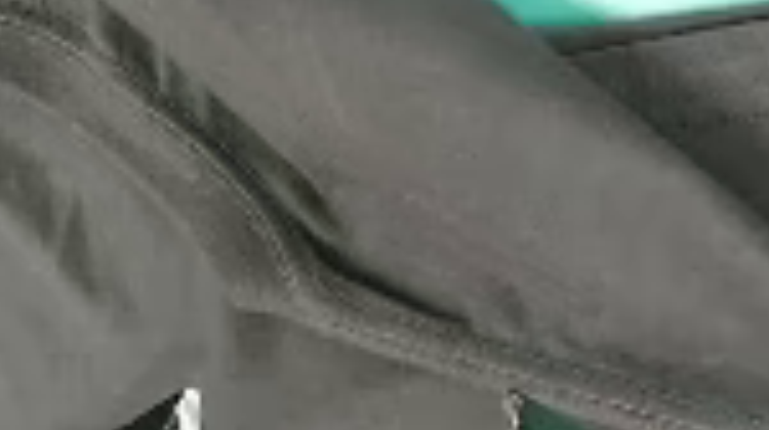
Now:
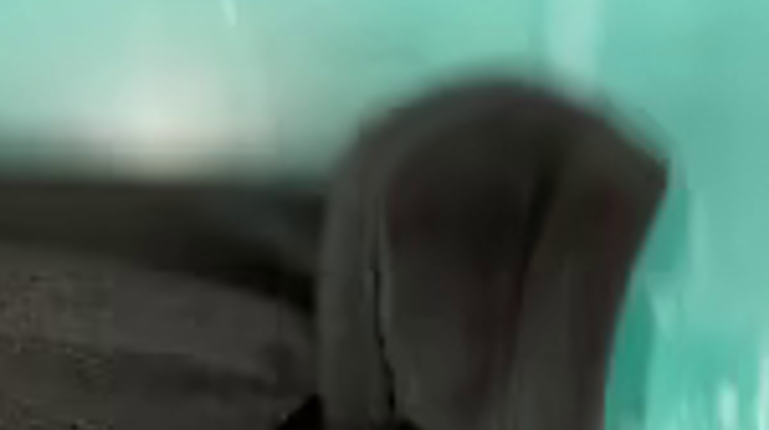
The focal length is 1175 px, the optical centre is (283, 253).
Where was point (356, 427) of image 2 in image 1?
on the gripper
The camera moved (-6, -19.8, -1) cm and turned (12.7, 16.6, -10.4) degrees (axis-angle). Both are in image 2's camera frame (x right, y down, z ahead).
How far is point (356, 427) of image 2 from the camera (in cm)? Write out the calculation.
Match in image 1: it moves with the camera, so can't triangulate
Depth ≈ 15.0 cm
